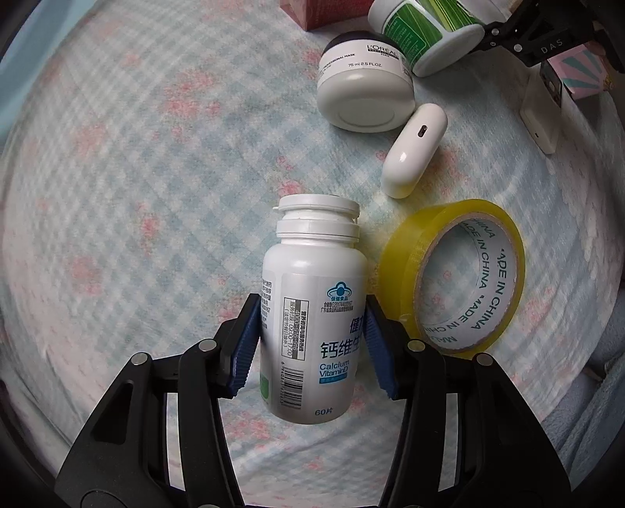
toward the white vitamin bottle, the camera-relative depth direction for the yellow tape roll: closer
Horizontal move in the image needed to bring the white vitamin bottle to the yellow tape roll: right.
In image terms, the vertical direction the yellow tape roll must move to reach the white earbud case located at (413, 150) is up.
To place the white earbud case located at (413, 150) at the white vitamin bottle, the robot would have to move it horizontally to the left in the image.
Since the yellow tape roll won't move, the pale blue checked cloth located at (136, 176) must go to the right in the image to meet it.
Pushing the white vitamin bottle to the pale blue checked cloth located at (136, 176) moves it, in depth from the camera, farther
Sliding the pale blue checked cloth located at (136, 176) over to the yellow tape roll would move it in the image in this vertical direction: down.
